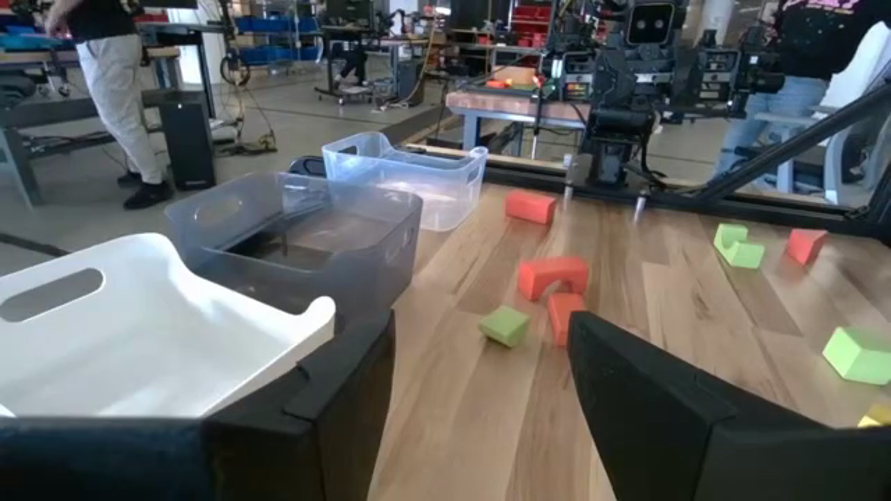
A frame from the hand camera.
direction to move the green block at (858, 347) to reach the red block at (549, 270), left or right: left
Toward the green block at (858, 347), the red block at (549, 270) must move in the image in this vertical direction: down.
